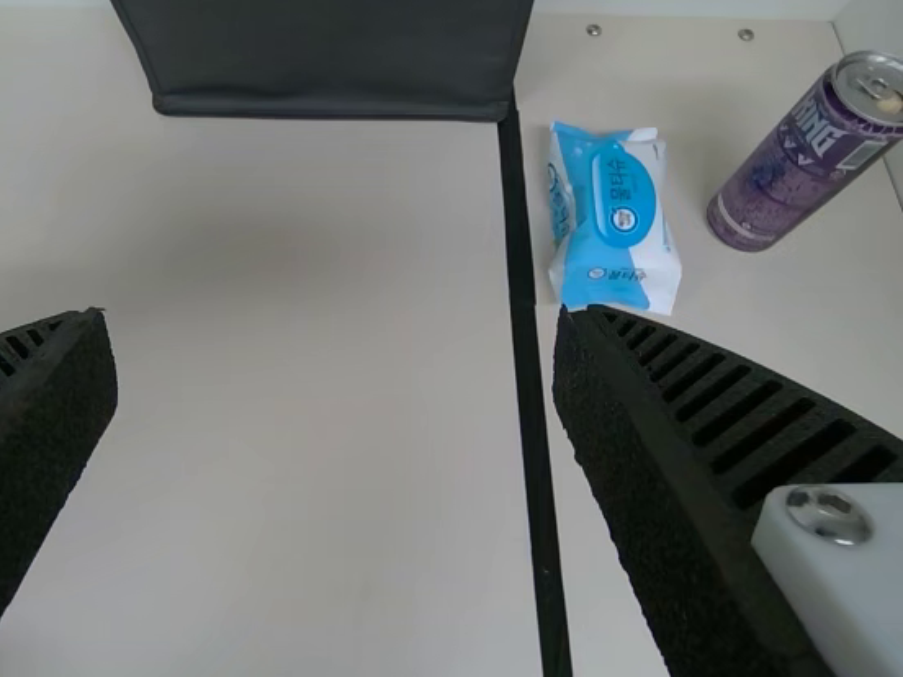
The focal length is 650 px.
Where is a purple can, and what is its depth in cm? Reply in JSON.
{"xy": [805, 164], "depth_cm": 39.8}
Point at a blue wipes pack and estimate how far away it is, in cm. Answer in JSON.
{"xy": [617, 219], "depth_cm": 44.0}
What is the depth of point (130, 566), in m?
0.394
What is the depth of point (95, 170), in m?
0.513
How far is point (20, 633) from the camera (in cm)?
37.7
